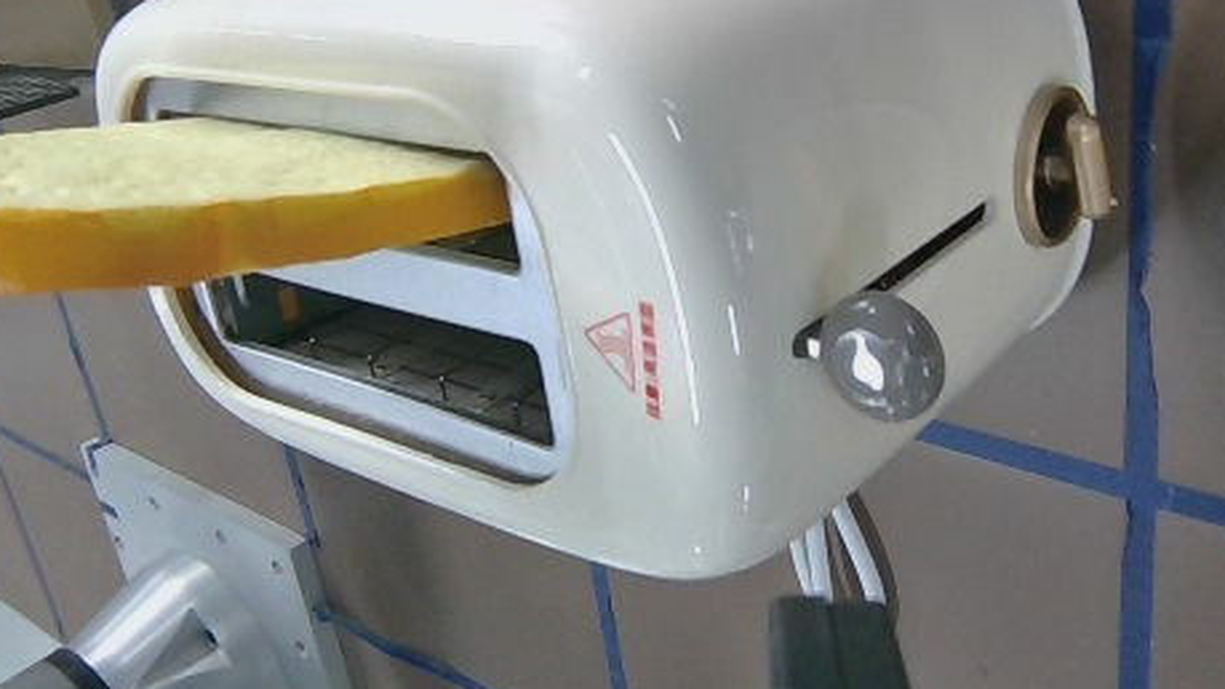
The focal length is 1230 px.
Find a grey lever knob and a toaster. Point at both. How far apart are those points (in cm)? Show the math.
Grey lever knob: pixel (882, 353), depth ~ 21.3 cm
Toaster: pixel (775, 105), depth ~ 22.5 cm
Offset in the image plane ~ 4.8 cm
Depth offset = 22.5 - 21.3 = 1.2 cm
Distance = sqrt(offset in the image plane**2 + depth offset**2) = sqrt(4.8**2 + 1.2**2) = 4.9 cm
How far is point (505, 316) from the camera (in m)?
0.260
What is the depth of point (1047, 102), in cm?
29.2
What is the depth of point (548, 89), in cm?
22.3
